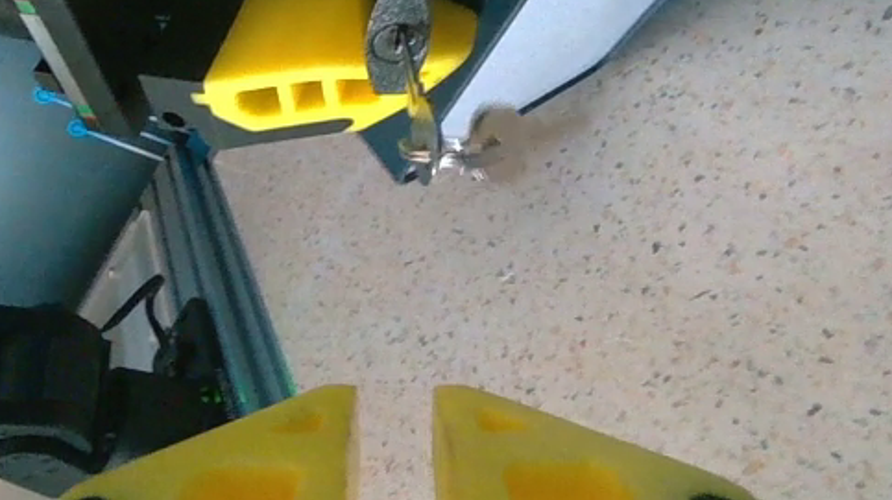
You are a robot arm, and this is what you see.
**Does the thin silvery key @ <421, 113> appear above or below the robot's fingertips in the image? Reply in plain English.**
In the image, the thin silvery key @ <421, 113> is above the robot's fingertips.

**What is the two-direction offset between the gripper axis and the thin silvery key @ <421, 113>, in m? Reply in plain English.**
Adjust 0.006m to the right and 0.011m up.

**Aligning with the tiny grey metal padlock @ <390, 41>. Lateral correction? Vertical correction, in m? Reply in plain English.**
0.001m to the left and 0.028m up, then it's aligned.

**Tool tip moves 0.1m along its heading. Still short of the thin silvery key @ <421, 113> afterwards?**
No

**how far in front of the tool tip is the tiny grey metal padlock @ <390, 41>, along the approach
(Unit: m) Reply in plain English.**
Around 0.071m forward.

